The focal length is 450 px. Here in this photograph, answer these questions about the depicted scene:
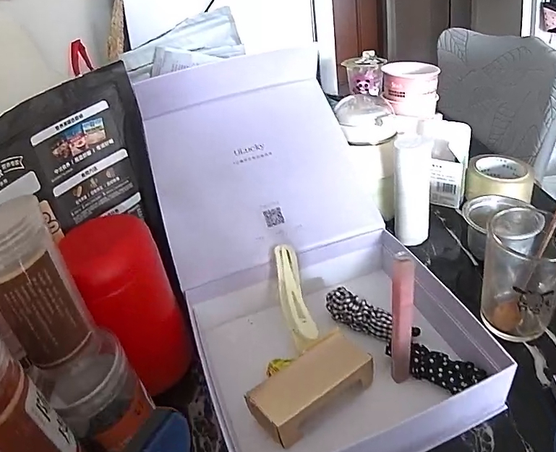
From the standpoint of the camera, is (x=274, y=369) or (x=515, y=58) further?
(x=515, y=58)

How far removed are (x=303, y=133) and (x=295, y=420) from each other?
324 millimetres

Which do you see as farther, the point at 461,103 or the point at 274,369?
the point at 461,103

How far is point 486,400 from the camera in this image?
0.967ft

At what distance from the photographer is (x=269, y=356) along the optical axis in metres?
0.411

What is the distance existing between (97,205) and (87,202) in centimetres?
1.2

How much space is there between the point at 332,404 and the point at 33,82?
1.939 ft

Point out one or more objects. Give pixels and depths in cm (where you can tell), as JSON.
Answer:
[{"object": "cream hair clip", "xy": [295, 300], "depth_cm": 42.6}, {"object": "lavender gift box", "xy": [369, 430]}, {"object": "tan wooden block", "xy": [308, 390], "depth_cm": 32.5}, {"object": "black-and-white checked band", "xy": [361, 314]}]

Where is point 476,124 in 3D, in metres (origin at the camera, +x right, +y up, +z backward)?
(0.408, 0.225, -0.858)

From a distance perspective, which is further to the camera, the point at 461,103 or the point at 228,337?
the point at 461,103

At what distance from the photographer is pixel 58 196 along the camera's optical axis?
1.295ft

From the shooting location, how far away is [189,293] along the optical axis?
430 mm

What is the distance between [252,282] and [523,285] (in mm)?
260

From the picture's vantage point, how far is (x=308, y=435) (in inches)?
12.99

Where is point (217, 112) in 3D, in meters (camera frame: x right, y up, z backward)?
(-0.075, 0.137, -0.523)

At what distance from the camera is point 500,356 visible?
1.002 feet

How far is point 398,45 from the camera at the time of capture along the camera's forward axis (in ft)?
11.715

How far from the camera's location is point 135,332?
352 mm
